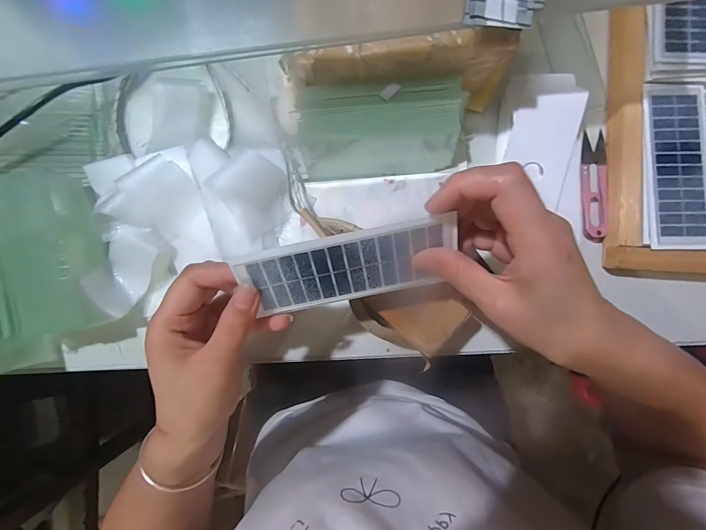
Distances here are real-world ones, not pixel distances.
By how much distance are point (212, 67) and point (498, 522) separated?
0.46 meters

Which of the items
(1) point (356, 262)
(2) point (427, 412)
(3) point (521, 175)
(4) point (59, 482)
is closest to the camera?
(3) point (521, 175)

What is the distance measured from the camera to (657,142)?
0.31m

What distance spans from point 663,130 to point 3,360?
1.933 feet

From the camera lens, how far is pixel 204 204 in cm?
31.0

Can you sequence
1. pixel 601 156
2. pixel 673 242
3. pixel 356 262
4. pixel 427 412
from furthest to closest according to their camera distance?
pixel 427 412
pixel 601 156
pixel 673 242
pixel 356 262

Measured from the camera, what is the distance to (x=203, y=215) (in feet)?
1.02

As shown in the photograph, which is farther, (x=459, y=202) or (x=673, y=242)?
(x=673, y=242)

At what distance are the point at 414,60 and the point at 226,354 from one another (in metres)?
0.26

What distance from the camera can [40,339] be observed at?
300 millimetres

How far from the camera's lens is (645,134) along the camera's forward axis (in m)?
0.31

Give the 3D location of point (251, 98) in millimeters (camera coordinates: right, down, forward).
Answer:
(-97, -159, 328)

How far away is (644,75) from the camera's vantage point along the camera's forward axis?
0.31m

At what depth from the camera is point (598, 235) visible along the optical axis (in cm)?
31.7

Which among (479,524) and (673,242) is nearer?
(479,524)

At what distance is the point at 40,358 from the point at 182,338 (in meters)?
0.19

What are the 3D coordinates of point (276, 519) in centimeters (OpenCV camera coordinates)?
(-5.9, 19.6, 26.6)

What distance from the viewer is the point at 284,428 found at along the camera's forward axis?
0.44 metres

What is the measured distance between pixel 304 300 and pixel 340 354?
10.6 cm

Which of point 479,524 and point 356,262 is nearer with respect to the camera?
point 356,262

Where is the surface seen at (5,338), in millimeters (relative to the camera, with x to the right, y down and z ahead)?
(-267, 56, 266)

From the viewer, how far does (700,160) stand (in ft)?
0.99

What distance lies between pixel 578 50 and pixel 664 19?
6.3 cm
